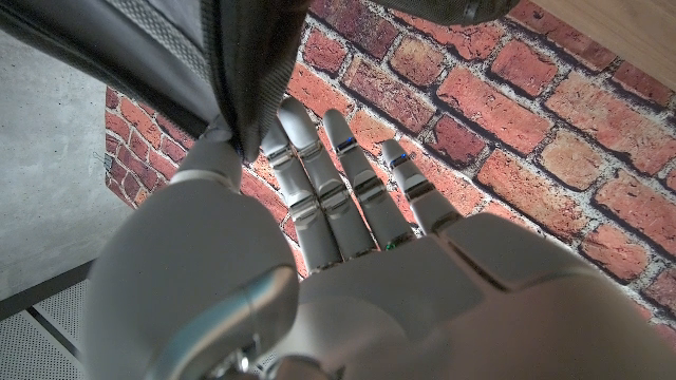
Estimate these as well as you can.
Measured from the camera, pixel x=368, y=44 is 43 cm away.
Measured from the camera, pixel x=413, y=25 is 41 cm away.
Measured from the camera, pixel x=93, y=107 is 81 cm away.
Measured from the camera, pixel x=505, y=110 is 39 cm away.
